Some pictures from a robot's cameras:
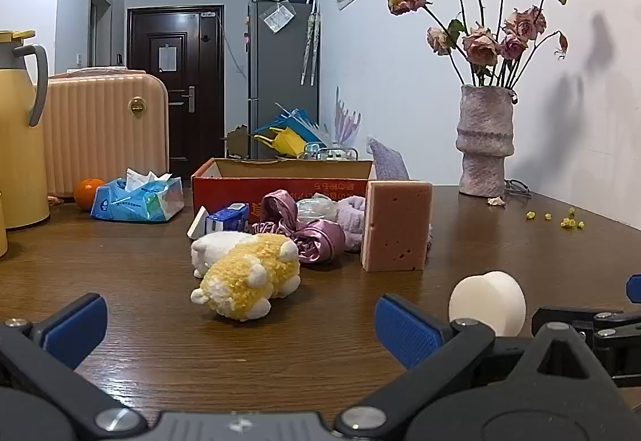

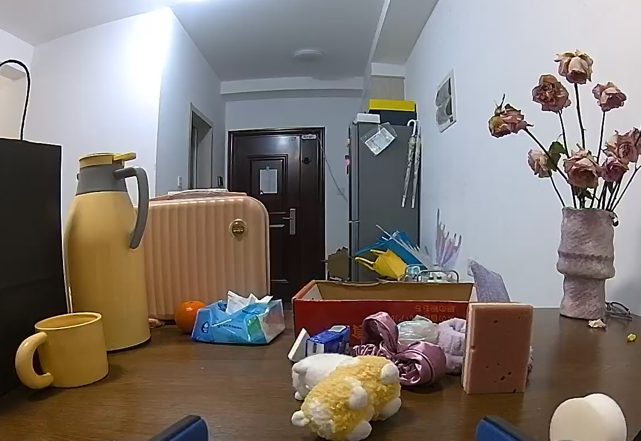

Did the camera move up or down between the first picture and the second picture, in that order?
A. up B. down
A.
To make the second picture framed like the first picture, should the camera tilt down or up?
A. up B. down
B.
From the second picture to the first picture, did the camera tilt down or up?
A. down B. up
A.
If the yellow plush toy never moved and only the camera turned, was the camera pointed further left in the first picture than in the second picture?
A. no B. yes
A.
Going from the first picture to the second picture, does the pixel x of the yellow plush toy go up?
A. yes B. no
A.
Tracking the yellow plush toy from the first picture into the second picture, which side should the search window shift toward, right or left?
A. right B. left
A.
